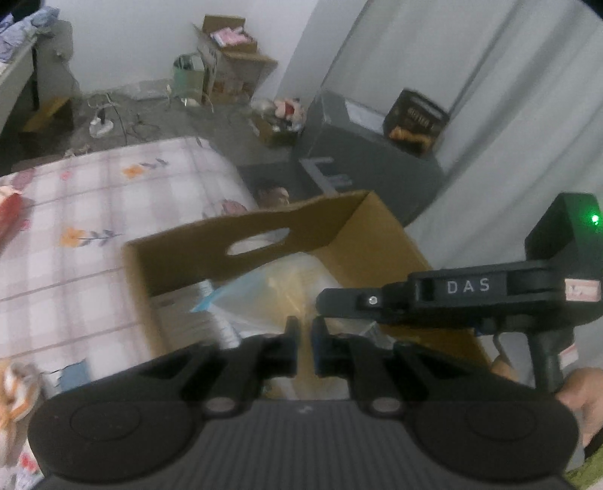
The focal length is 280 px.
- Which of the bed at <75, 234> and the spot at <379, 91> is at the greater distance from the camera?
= spot at <379, 91>
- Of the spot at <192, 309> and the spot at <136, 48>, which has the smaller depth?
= spot at <192, 309>
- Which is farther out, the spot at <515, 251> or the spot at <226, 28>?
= spot at <226, 28>
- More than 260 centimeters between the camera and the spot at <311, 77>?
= No
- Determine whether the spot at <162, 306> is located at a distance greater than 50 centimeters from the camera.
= No
